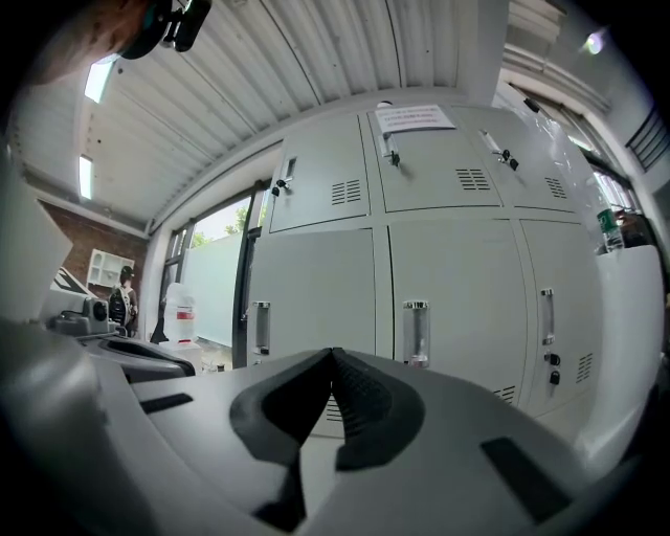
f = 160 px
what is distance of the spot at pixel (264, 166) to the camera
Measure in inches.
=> 55.7
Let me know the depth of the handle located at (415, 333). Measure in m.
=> 0.234
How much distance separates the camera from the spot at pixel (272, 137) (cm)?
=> 117.9
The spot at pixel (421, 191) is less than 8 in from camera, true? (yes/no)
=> No
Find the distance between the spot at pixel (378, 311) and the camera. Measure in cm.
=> 26.5
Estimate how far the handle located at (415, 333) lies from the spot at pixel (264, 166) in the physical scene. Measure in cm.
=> 188.8
